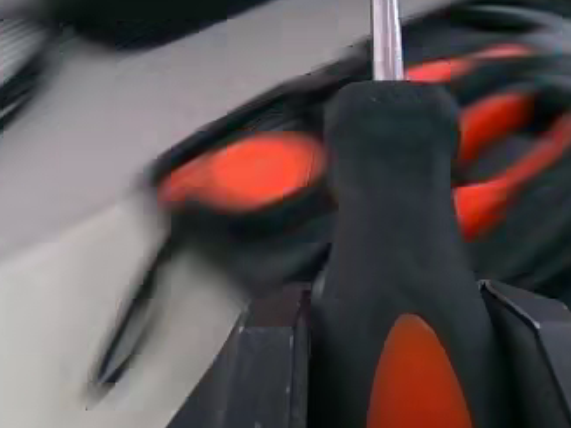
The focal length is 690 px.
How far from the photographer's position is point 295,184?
260 mm

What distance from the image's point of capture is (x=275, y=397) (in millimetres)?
66

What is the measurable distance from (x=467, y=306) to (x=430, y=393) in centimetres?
1.4

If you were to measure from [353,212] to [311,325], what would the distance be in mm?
18

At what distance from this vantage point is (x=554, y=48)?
0.337 metres

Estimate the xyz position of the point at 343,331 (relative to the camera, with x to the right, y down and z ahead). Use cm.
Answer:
(0.7, 1.4, 7.8)

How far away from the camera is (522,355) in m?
0.074

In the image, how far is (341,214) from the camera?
95mm

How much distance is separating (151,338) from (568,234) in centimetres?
14.9

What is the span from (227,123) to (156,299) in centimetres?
8.5

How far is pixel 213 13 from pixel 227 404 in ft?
1.353

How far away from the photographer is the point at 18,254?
1.005ft

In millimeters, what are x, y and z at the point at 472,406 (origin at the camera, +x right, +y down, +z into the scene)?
(19, 20, 69)

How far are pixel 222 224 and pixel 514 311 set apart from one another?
0.589ft

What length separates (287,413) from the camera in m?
0.064

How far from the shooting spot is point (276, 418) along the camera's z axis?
0.063 m

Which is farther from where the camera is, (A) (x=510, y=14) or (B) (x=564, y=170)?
(A) (x=510, y=14)

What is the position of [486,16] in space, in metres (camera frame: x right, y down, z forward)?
(0.108, -0.105, 0.371)

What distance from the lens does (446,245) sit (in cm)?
8.6
